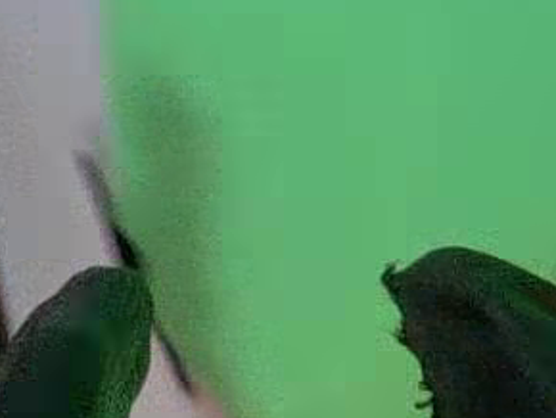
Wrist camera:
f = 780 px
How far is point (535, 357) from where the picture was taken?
Close to 7.4 cm.
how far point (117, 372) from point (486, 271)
Close to 4.5 cm.
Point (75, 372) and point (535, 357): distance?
Just about 4.3 cm.
